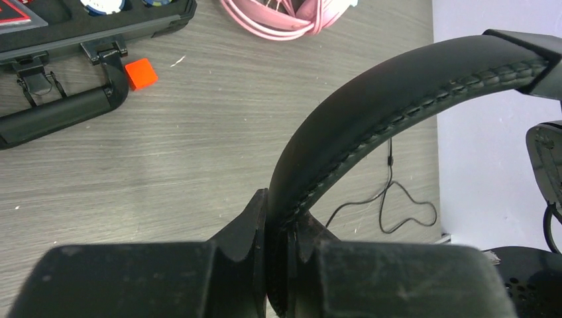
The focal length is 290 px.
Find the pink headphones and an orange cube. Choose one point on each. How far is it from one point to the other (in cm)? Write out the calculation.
Pink headphones: at (276, 26), depth ≈ 39.7 cm
Orange cube: at (141, 74), depth ≈ 30.4 cm
Gap in the image plane ≈ 17.1 cm
Depth gap = 39.7 − 30.4 = 9.3 cm
Total distance = √(gap in the image plane² + depth gap²) = √(17.1² + 9.3²) = 19.5 cm
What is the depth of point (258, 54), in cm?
42.1
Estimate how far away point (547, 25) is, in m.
0.597
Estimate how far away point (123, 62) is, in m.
0.313
